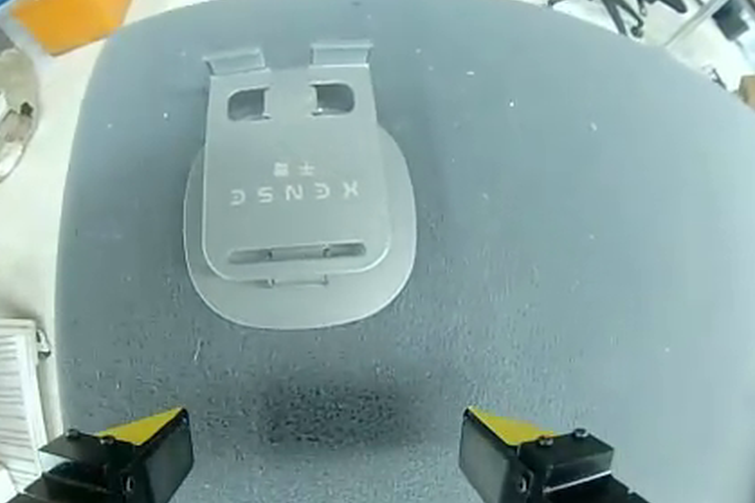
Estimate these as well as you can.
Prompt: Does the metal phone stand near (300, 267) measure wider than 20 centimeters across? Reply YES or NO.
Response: NO

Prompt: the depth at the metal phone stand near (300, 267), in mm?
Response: about 115 millimeters

